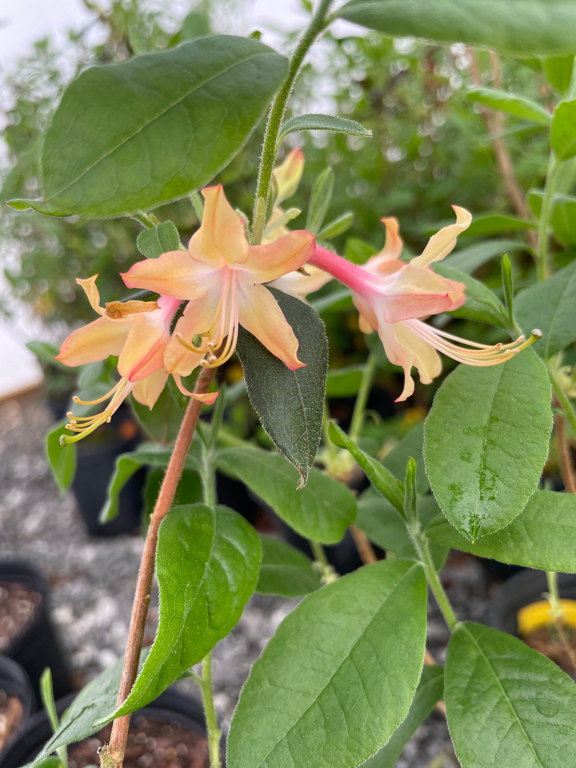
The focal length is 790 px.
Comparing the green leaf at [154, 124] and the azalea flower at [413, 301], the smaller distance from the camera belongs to the green leaf.
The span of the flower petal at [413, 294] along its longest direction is 1 inch.
